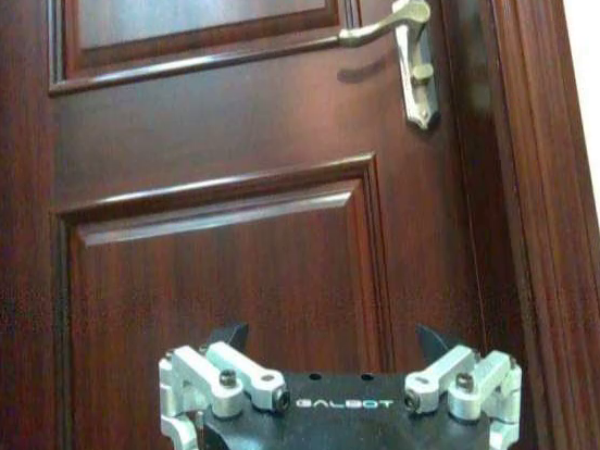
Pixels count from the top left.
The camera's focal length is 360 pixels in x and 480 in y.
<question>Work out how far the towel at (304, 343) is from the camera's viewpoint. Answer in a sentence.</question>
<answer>I can't see the towel here.</answer>
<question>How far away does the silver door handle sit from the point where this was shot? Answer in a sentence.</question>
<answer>It's roughly 464 millimeters from the lens.</answer>
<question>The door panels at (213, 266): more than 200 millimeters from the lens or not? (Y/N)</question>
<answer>Y</answer>
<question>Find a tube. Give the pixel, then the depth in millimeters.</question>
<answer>I can't see the tube here.</answer>
